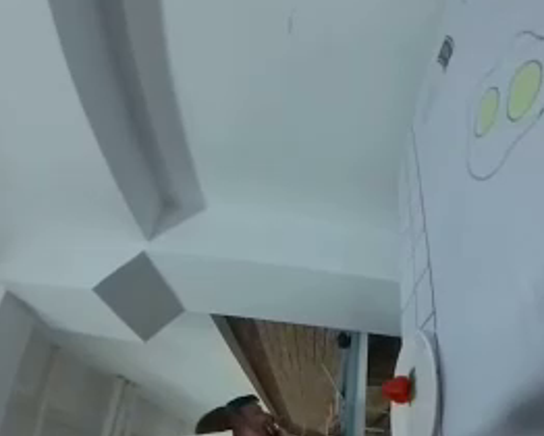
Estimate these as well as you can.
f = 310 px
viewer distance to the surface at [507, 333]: 11.5 centimetres
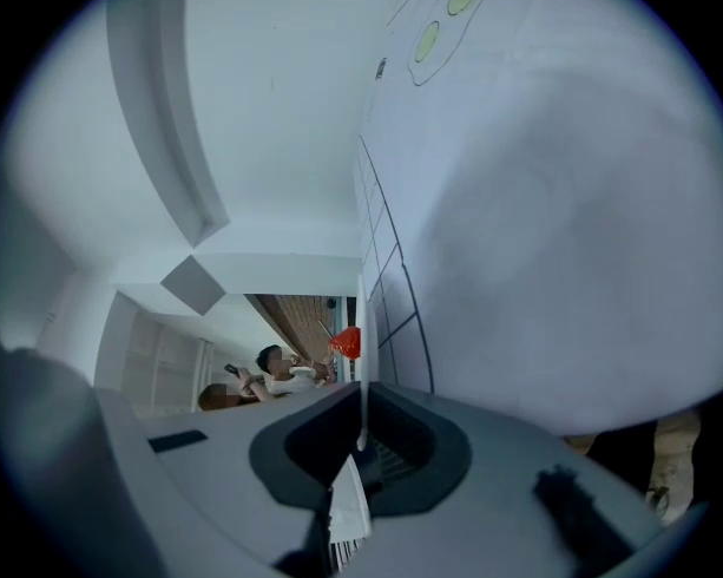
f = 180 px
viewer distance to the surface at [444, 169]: 7.3 centimetres
